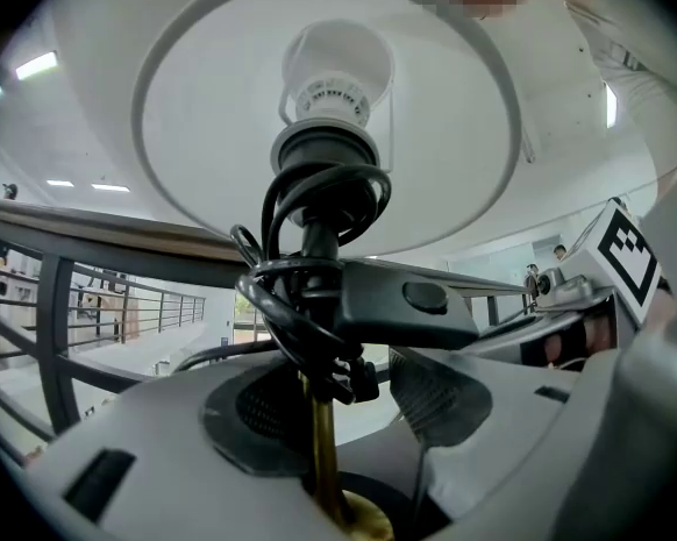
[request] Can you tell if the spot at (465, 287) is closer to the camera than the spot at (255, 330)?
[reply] Yes
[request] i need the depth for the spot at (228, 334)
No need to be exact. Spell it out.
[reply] Twenty-two feet
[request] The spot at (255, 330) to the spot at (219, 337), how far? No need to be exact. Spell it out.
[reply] Five feet
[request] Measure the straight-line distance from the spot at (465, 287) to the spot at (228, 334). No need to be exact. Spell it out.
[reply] Twenty-eight feet
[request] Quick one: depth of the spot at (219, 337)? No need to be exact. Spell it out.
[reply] Twenty-one feet
